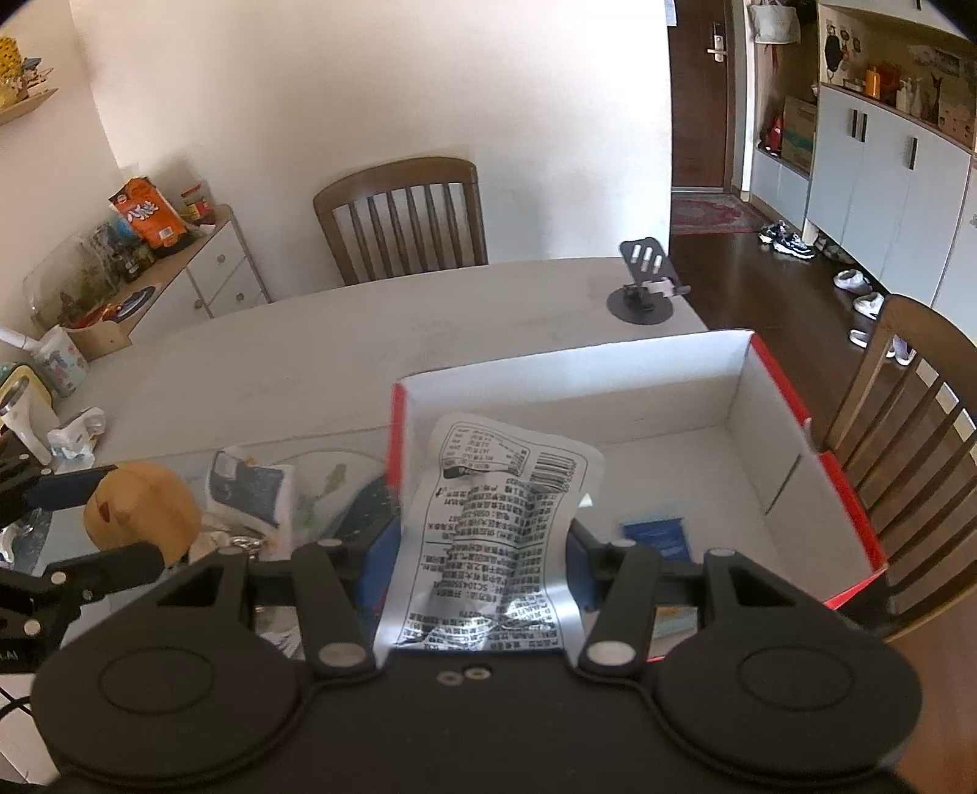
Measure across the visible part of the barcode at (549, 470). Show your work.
Actual size ≈ 1.3 cm
Opposite edges: (534, 466), (571, 478)
Apparent size = √((571 - 534)² + (478 - 466)²) = 39 px
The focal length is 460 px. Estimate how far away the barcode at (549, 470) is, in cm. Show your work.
Distance from the camera = focal length · actual size / apparent size = 460 · 1.3 / 39 = 15.3 cm
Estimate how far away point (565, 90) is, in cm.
93.2
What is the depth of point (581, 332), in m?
0.501
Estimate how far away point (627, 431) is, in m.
0.375
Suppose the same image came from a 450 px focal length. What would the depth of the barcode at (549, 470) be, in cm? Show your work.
Distance from the camera = focal length · actual size / apparent size = 450 · 1.3 / 39 = 15.0 cm
